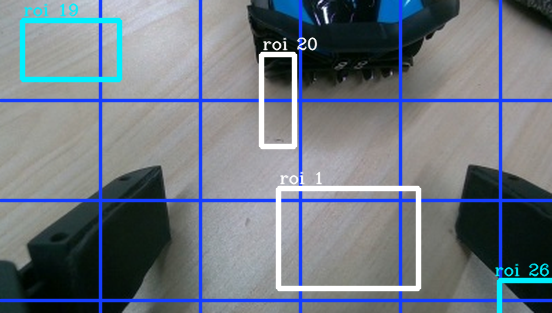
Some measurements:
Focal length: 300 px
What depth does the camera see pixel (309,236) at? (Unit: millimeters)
97 mm
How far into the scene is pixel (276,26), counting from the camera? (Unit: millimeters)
99 mm
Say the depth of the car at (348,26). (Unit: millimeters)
95 mm
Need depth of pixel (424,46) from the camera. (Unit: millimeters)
135 mm
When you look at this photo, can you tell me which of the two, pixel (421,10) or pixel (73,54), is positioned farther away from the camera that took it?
Pixel (73,54)
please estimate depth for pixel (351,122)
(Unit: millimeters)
117 mm
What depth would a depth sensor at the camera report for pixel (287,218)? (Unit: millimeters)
100 mm
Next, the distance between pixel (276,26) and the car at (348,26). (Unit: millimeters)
24 mm
